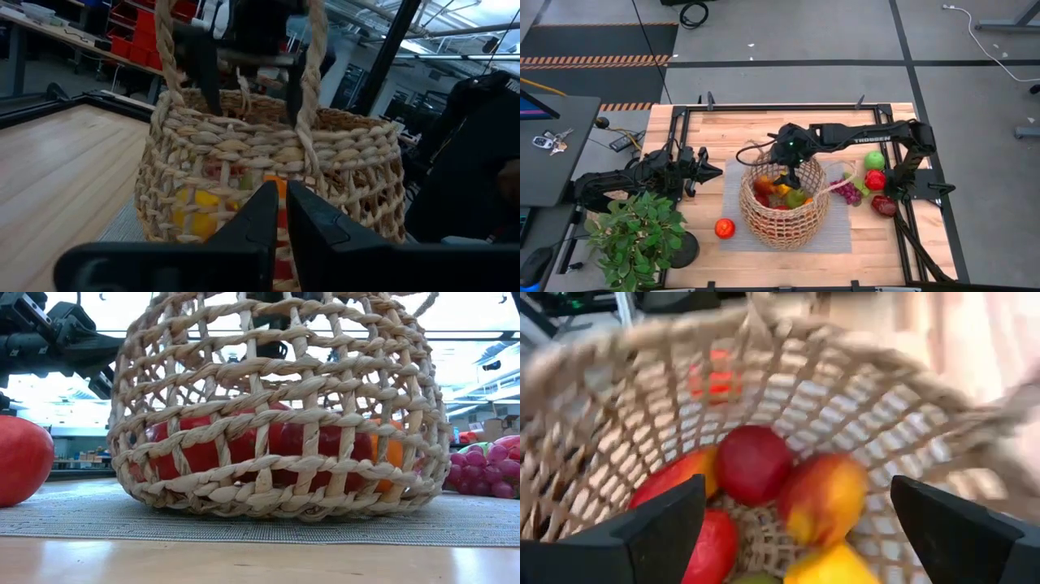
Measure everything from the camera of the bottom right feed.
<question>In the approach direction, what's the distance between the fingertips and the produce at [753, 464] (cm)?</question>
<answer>12.7cm along the approach axis.</answer>
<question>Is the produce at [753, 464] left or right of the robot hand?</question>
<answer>Left for the produce at [753, 464].</answer>
